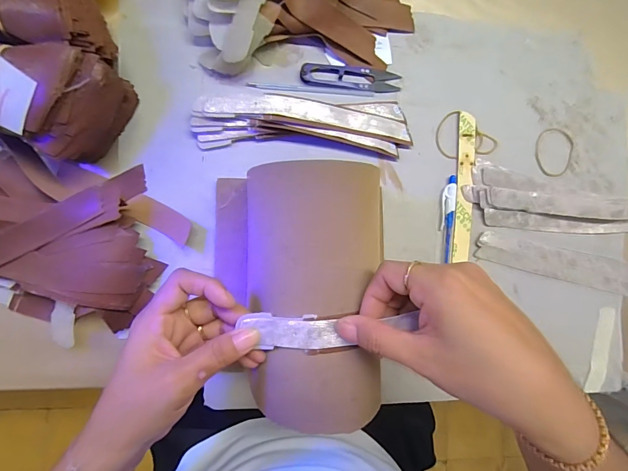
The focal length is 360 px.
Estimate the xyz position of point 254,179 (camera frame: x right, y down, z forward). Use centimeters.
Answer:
(-4.7, -4.4, 28.6)

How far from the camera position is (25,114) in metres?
0.255

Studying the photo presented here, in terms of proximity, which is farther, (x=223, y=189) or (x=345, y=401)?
(x=223, y=189)

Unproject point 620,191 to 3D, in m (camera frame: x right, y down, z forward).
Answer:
(0.337, -0.049, 0.397)

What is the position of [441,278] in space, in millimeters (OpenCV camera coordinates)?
(71, 24, 200)

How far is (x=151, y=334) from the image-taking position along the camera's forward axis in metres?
0.229

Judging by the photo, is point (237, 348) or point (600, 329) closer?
point (237, 348)

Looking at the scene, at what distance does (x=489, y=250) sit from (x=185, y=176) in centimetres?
31.9

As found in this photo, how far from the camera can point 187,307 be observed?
0.257 m

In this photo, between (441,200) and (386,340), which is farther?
(441,200)

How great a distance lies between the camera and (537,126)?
1.283 ft

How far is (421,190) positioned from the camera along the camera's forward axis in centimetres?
37.6

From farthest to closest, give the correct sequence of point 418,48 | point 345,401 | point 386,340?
point 418,48 → point 345,401 → point 386,340

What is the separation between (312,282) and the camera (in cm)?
25.9

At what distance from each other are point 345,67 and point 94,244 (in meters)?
0.282

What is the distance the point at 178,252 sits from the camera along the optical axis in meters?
0.349

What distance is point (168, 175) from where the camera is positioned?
1.131 ft

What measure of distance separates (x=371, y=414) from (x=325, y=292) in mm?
93

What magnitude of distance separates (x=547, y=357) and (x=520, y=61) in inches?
13.18

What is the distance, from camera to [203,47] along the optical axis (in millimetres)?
347

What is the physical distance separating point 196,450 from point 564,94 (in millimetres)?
531

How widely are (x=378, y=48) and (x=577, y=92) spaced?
228 mm

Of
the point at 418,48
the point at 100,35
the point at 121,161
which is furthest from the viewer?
the point at 418,48
